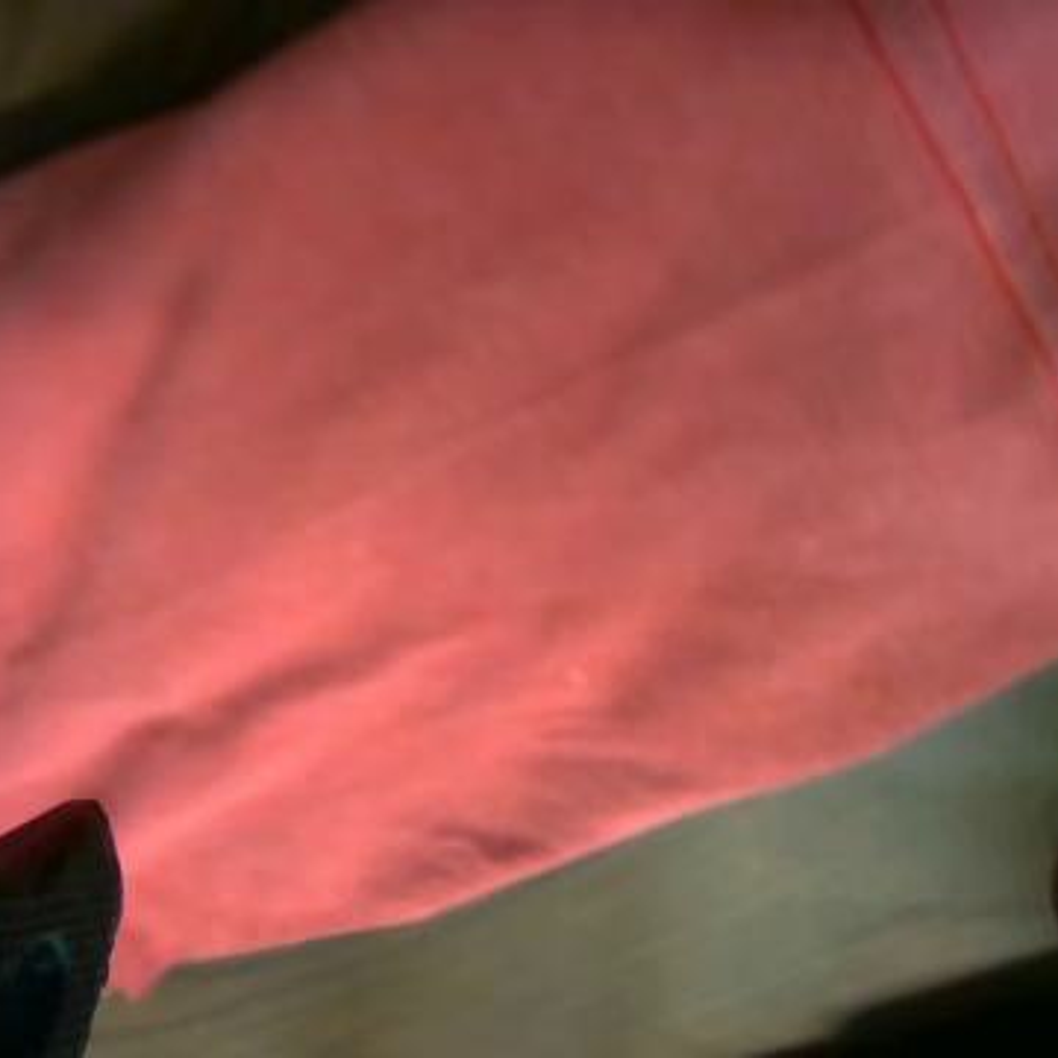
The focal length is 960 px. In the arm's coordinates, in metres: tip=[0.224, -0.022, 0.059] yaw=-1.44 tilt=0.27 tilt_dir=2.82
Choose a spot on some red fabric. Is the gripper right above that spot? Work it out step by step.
Red fabric: pixel (459, 456)
Going straight down, the gripper lands at: (630, 506)
Offset right in the picture ≈ -0.025 m
Offset up in the picture ≈ 0.006 m
Picture right, in the arm's axes = (cos(yaw), sin(yaw)) = (cos(-1.44), sin(-1.44)) = (0.130, -0.991)
Picture up, in the arm's axes = (-sin(yaw), cos(yaw)) = (0.991, 0.130)
Move = offset right × picture right + offset up × picture up = -0.025 × (0.130, -0.991) + 0.006 × (0.991, 0.130) = (0.003, 0.026) m
Goal = tip + move = (0.224, -0.022) + (0.003, 0.026) = (0.227, 0.004) m
Length of the move = √(0.003² + 0.026²) = 0.026 m
Lined up (within 0.02 m)? 0.026 ≥ 0.02, so no
